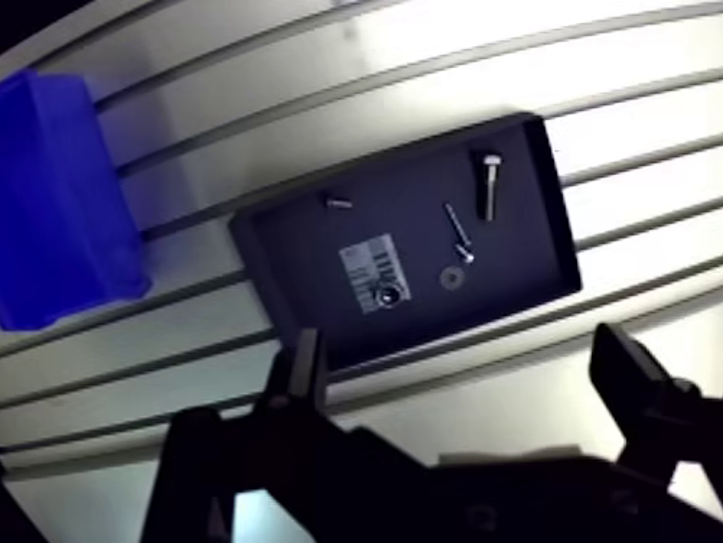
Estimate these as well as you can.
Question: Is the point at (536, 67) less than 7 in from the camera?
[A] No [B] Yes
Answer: [A] No

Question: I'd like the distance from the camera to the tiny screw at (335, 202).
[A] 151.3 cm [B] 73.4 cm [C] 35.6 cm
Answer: [C] 35.6 cm

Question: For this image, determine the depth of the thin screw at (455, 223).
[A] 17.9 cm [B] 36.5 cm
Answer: [B] 36.5 cm

